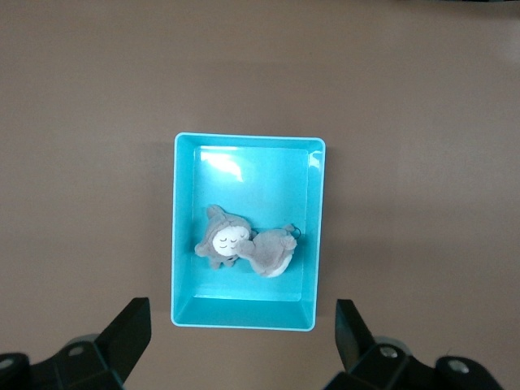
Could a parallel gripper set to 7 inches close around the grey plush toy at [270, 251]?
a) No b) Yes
b) Yes
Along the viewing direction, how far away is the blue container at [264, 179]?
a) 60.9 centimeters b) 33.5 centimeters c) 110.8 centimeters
a) 60.9 centimeters
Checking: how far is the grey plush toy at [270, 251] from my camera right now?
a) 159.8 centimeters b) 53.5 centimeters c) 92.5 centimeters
b) 53.5 centimeters
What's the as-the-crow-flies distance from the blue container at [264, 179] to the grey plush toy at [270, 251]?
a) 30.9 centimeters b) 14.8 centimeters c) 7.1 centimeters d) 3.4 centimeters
b) 14.8 centimeters
